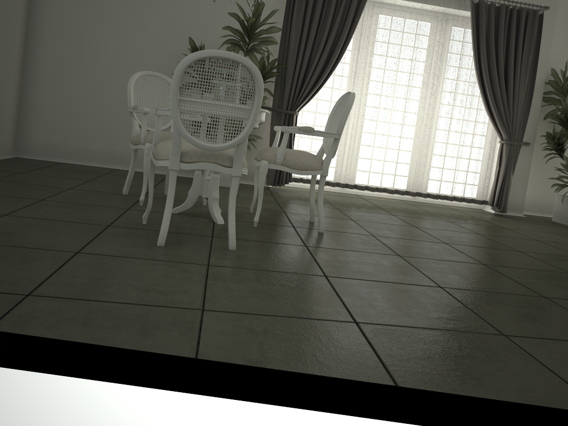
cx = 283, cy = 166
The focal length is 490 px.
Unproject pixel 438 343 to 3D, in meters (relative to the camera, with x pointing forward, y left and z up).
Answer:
(1.78, -0.56, -0.64)

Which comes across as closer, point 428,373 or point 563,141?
point 428,373

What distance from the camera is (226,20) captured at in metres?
5.85

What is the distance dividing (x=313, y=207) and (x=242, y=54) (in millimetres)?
2680

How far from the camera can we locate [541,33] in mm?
6089

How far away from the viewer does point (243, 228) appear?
11.0 ft

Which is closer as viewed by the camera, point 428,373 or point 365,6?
point 428,373

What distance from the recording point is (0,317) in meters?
1.53

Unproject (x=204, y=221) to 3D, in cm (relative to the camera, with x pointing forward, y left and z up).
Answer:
(344, 55, -38)

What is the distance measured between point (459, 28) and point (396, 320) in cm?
510

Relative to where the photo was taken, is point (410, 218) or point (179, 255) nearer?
point (179, 255)

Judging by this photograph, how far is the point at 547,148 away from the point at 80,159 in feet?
19.2

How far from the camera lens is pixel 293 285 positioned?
224 cm

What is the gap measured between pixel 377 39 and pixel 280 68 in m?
1.27

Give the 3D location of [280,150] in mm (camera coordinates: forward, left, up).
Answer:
(3430, 25, 117)

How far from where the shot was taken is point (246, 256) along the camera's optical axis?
2636 millimetres

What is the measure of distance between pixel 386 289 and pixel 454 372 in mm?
815

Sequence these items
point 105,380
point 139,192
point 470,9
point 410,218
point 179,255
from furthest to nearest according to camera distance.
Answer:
point 470,9 → point 410,218 → point 139,192 → point 179,255 → point 105,380

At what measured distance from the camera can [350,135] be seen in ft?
19.9

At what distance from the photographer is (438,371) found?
1557 mm

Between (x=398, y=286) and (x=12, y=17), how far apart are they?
494cm

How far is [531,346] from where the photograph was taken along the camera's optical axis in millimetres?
1878

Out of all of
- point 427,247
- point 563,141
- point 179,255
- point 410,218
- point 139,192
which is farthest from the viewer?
point 563,141
